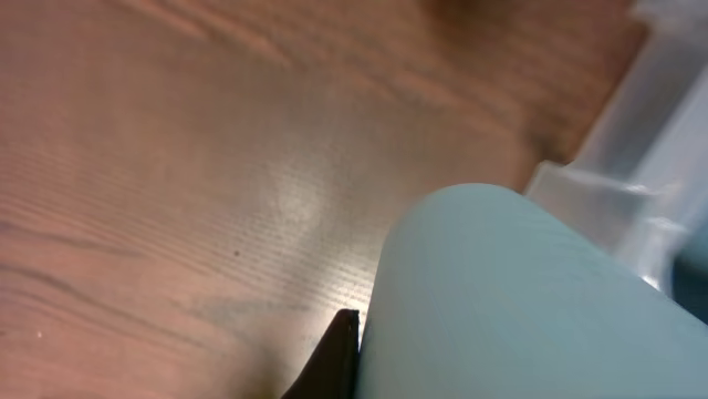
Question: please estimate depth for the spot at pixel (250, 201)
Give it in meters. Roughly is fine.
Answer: 0.28 m or so.

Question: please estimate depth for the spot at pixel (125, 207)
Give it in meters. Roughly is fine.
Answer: 0.28 m or so.

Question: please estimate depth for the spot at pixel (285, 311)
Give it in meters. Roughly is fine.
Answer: 0.31 m or so.

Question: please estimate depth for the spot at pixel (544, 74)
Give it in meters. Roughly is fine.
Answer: 0.23 m or so.

